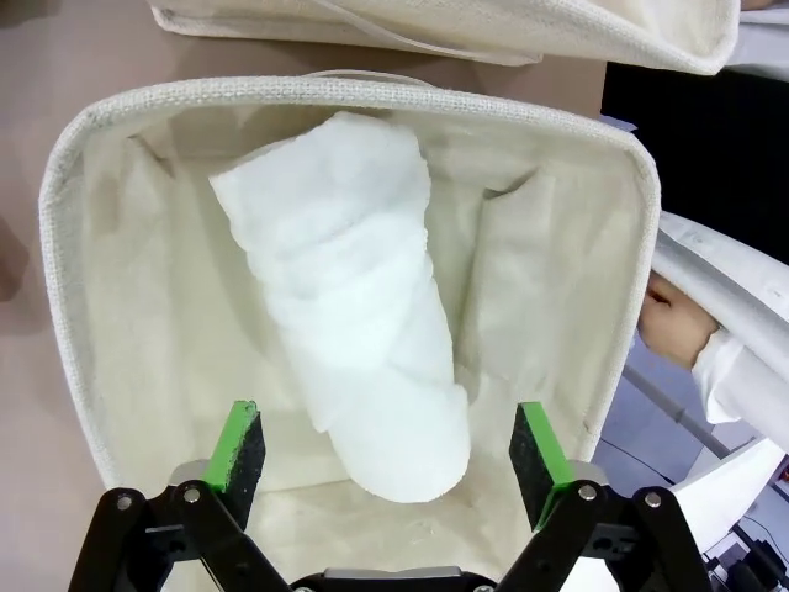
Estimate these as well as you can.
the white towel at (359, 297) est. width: 7.2 cm.
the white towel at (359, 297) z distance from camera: 16.9 cm.
